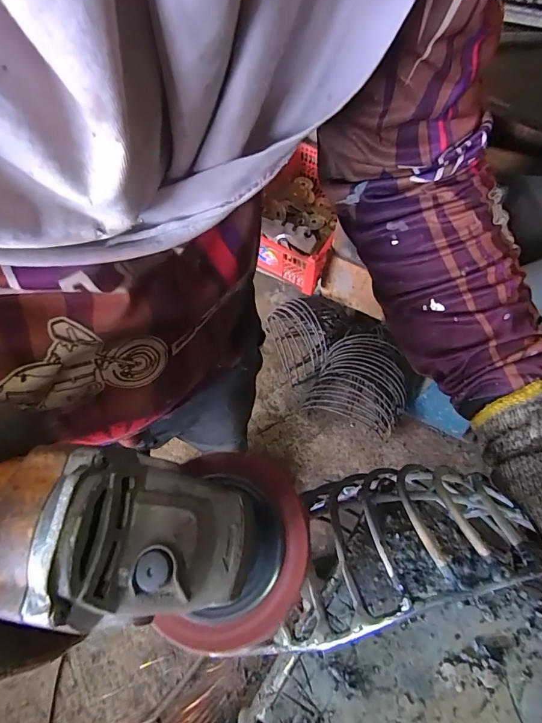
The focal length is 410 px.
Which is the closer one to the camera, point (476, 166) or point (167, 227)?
point (167, 227)

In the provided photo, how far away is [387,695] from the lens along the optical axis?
213 millimetres

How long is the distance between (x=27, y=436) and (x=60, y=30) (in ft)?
0.531

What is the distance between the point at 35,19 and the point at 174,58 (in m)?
0.039

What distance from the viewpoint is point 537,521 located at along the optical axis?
20.5cm

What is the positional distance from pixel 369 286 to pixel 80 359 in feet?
3.417

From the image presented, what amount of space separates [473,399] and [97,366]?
0.237 m

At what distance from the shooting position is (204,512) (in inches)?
6.98

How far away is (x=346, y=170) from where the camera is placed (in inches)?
11.49

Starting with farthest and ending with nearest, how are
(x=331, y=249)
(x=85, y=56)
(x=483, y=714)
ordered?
(x=331, y=249) > (x=483, y=714) > (x=85, y=56)

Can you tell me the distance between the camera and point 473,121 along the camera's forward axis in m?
0.236

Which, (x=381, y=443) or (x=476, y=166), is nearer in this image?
(x=476, y=166)

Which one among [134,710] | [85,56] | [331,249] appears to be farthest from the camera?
[331,249]

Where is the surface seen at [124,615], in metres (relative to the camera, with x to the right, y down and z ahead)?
(-0.059, 0.102, 0.166)

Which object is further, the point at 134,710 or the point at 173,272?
the point at 134,710

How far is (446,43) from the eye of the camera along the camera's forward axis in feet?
0.609

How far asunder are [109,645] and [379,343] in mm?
1009

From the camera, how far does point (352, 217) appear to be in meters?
0.314

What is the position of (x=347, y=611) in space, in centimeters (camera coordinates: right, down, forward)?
(4.2, 13.8, 22.6)

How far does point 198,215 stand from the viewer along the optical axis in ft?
0.573

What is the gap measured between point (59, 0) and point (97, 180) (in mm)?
45

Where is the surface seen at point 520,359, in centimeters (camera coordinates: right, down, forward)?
(15.4, -0.1, 24.9)

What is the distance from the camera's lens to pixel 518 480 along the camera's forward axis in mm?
223
